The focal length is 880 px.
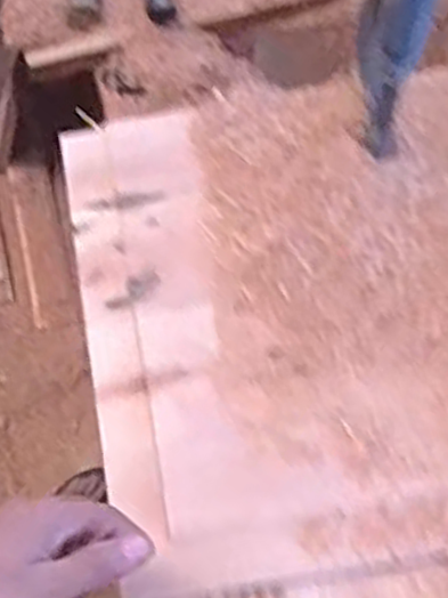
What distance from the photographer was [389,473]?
24.88 inches

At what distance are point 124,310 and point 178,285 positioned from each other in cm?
4.7

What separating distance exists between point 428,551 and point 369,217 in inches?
10.26

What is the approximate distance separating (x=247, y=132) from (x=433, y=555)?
369mm

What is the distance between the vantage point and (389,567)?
0.609 metres

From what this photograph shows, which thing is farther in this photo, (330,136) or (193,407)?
(330,136)

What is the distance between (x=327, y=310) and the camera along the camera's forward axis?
681mm

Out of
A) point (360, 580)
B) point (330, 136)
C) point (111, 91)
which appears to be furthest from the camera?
point (111, 91)

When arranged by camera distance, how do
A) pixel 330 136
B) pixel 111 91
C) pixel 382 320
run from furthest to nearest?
pixel 111 91 → pixel 330 136 → pixel 382 320

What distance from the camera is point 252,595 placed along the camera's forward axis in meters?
0.603

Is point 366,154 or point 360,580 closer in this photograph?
point 360,580

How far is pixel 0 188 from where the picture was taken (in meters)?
1.806

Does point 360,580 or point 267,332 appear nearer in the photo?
point 360,580

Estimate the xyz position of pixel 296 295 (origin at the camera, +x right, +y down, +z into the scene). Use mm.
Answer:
(56, -2, 687)

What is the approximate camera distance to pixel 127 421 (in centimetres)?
65.1

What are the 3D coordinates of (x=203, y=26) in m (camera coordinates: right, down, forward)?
(-0.025, -0.308, 1.018)

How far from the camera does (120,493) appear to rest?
622mm

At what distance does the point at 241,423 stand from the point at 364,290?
141mm

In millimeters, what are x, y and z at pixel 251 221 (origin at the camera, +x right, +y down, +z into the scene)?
(21, -61, 712)

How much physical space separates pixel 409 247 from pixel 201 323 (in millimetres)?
175

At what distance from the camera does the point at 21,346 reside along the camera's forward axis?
1.671 metres

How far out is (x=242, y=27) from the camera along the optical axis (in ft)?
3.364

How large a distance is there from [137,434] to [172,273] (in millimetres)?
134
